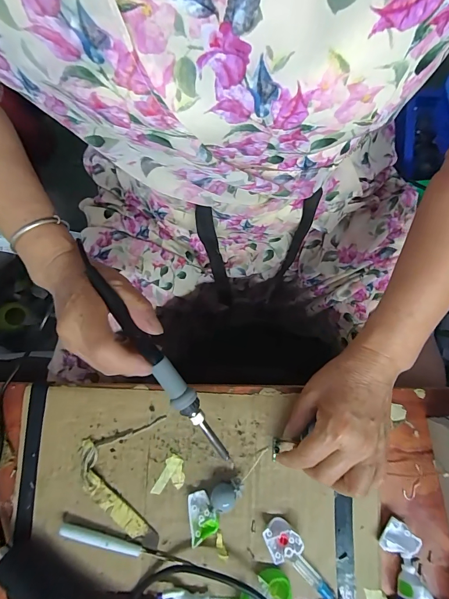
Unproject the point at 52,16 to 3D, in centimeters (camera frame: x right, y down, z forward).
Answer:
(-7.7, -12.6, 14.9)

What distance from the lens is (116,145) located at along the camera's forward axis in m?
0.251

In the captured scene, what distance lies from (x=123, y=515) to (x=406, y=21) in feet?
1.380

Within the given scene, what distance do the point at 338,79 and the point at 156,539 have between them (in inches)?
15.76

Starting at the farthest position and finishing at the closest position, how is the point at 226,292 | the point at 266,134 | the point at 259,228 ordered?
the point at 226,292
the point at 259,228
the point at 266,134

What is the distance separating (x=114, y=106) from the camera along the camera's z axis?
176 millimetres

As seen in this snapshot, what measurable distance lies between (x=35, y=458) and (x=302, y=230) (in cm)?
37.2

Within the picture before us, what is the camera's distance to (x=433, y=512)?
1.087ft

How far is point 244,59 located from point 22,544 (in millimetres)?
441

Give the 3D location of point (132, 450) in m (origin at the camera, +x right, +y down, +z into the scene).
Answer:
(-0.094, 0.155, 0.343)

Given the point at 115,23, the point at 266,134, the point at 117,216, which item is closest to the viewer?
the point at 115,23

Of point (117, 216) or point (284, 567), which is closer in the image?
point (284, 567)

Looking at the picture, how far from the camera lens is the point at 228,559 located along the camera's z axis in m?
0.325

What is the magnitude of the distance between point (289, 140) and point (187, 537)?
1.185 ft

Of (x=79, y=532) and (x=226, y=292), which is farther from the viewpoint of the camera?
(x=226, y=292)

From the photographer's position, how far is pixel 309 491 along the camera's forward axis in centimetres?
33.3

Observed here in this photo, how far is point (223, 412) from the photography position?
34.8cm

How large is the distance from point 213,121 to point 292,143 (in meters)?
0.053

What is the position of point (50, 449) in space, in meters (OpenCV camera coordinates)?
(-0.177, 0.153, 0.342)

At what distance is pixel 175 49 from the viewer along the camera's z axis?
0.156 meters

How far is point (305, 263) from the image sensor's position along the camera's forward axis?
458 millimetres

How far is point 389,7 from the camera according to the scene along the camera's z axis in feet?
0.460

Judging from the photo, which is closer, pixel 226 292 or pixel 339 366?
pixel 339 366
